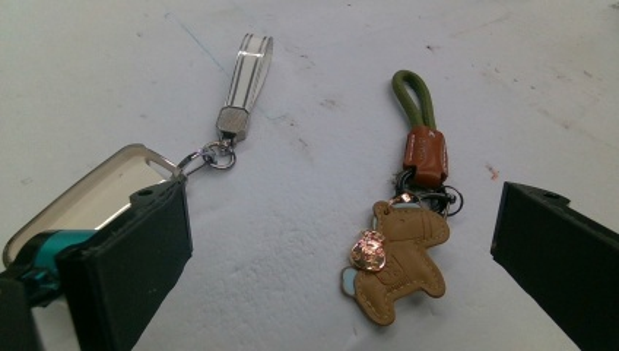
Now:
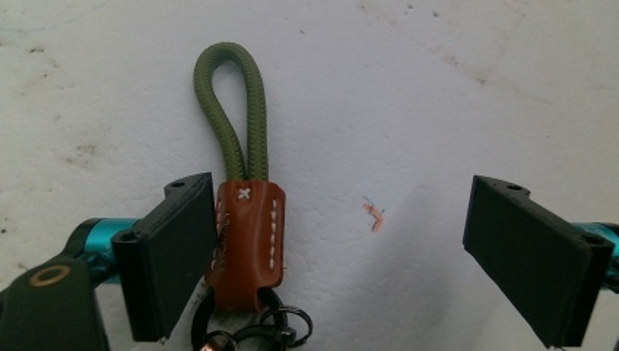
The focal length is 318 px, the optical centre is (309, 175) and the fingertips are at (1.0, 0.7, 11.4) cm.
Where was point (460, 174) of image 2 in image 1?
[550, 168]
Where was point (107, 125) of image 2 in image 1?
[340, 94]
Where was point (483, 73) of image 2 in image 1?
[567, 123]
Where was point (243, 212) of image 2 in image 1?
[431, 141]
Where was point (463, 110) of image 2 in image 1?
[552, 138]
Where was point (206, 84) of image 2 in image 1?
[401, 85]
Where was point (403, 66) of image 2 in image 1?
[511, 108]
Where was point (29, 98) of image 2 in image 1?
[301, 75]
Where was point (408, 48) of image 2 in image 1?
[514, 100]
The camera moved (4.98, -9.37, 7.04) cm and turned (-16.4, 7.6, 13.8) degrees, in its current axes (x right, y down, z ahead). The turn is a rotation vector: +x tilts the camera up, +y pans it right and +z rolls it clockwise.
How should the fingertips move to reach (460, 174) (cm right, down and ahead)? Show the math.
Match in image 1: (550, 168)
Lens distortion: small
With the camera's turn undone = (550, 168) rotated by (16.4, -7.6, -13.8) degrees = (485, 26)
Parallax in y = 26 - 174 = -148 px
Pixels from centre = 26 - 175 = -149 px
Depth = (focal length * move down - pixels from centre * move ahead) / parallax = (318 * (-9.37) - (-149) * 7.04) / (-148) = (-2979.66 - (-1048.96)) / (-148) = -1930.7 / (-148) = 13.0 cm
Right of the camera = (x - centre x) * depth / focal length = (460 - 309) * 13.0 / 318 = 6.2 cm
Down from the camera = (y - centre y) * depth / focal length = (174 - 175) * 13.0 / 318 = 0.0 cm
From the fingertips = (right, down, depth) - fingertips = (6.2, 0.0, 13.0) - (1.0, 0.7, 11.4) = (5.2, -0.7, 1.6) cm
Between the fingers? no
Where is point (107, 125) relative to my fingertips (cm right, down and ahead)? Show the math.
Match in image 1: (340, 94)
Lens distortion: small
With the camera's turn undone = (340, 94) rotated by (16.4, -7.6, -13.8) degrees = (264, -14)
Parallax in x = 264 - 107 = 157 px
Pixels from centre = 264 - 309 = -45 px
Depth = (focal length * move right - pixels from centre * move ahead) / parallax = (318 * 4.98 - (-45) * 7.04) / 157 = (1583.64 - (-316.8)) / 157 = 1900.44 / 157 = 12.1 cm
Right of the camera = (x - centre x) * depth / focal length = (107 - 309) * 12.1 / 318 = -7.7 cm
Down from the camera = (y - centre y) * depth / focal length = (125 - 175) * 12.1 / 318 = -1.9 cm
From the fingertips = (right, down, depth) - fingertips = (-7.7, -1.9, 12.1) - (1.0, 0.7, 11.4) = (-8.7, -2.6, 0.7) cm
Between the fingers? no
